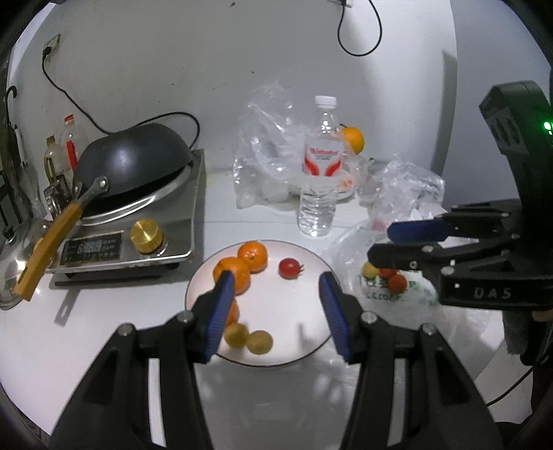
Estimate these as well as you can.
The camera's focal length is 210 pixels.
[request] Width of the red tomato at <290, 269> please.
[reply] 31 millimeters
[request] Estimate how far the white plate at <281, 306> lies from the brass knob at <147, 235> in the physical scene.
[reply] 176 millimeters
